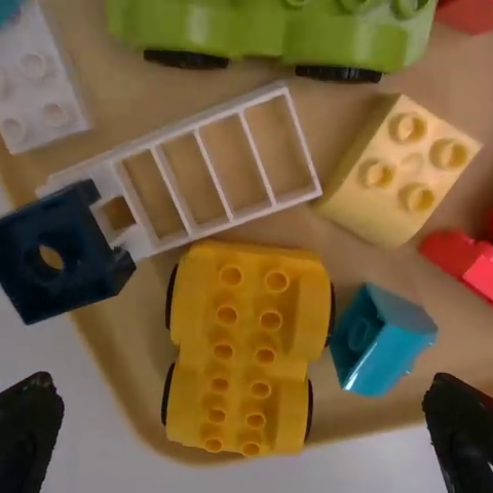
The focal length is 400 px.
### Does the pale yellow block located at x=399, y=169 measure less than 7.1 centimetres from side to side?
Yep

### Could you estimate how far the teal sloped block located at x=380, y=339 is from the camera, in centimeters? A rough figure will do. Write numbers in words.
Fifteen centimetres

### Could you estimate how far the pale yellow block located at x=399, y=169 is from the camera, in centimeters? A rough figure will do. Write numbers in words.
Thirteen centimetres

